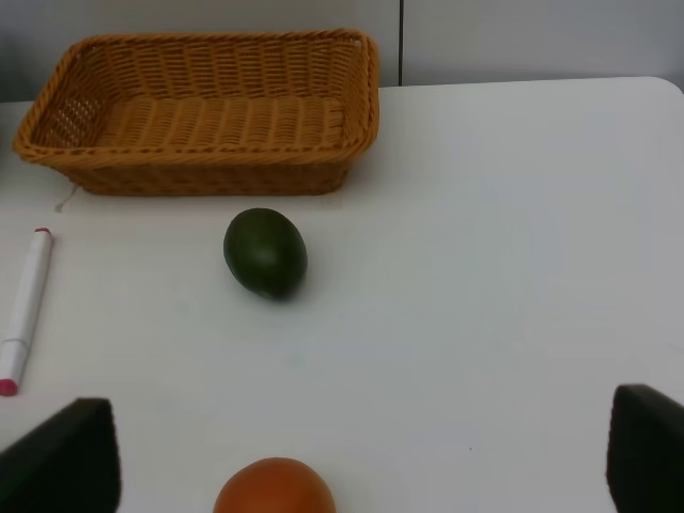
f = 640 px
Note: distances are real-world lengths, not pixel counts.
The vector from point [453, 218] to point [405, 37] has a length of 10.4 inches.
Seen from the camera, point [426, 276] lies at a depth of 20.0 inches.
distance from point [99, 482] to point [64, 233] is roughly 19.6 inches
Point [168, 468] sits 16.1 inches from the camera.
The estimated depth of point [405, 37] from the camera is 28.0 inches.
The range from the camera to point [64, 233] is 22.3 inches.
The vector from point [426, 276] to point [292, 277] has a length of 4.3 inches.
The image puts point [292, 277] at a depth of 18.5 inches.
